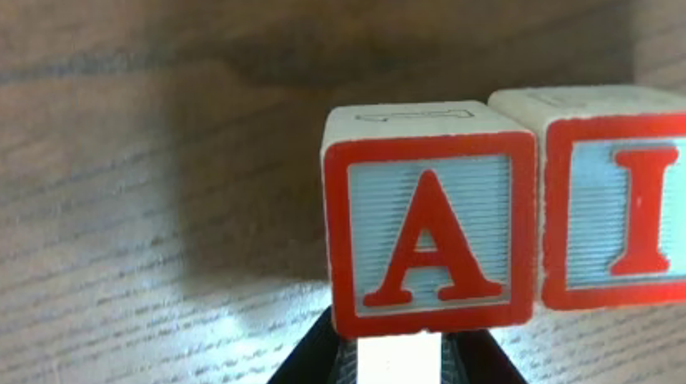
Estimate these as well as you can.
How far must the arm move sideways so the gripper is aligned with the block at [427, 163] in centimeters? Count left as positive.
-0.5
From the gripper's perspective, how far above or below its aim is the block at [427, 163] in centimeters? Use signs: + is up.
3.8
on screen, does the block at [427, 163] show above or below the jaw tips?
above
